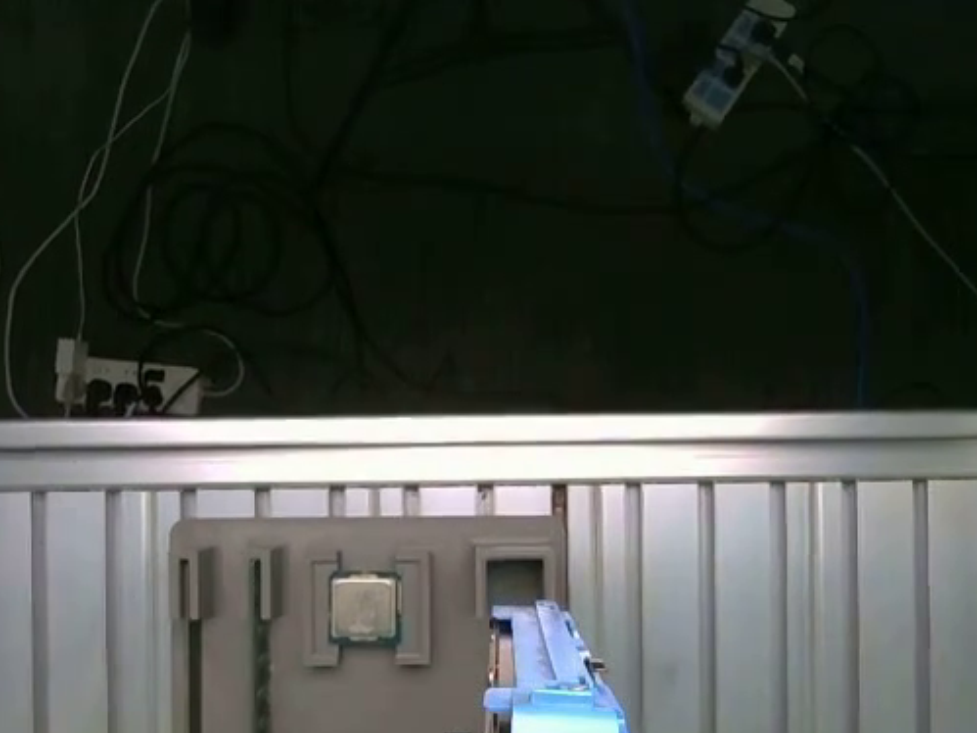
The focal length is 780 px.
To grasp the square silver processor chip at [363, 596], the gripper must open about 1.3in.
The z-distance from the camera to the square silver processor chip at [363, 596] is 15.6in.
